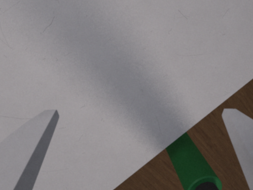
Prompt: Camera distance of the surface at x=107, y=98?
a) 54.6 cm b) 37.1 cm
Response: b

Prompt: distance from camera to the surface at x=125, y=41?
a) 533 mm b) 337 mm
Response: b

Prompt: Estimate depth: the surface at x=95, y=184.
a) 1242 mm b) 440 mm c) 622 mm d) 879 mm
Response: b

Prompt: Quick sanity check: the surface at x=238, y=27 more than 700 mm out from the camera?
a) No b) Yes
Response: a

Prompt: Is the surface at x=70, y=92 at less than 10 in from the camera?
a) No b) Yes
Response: a

